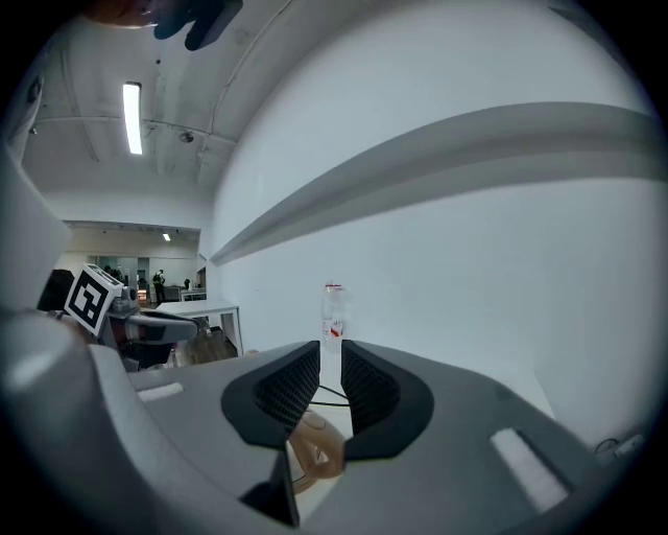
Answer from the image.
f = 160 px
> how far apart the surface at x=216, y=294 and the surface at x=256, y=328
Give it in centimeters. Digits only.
160.4
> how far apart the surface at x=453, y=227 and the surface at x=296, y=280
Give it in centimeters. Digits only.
77.0
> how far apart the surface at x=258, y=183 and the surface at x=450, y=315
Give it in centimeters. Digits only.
117.9
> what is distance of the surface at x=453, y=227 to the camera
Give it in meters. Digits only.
0.404
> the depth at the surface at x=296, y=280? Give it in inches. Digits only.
34.5
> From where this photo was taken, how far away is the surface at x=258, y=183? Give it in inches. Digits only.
34.7
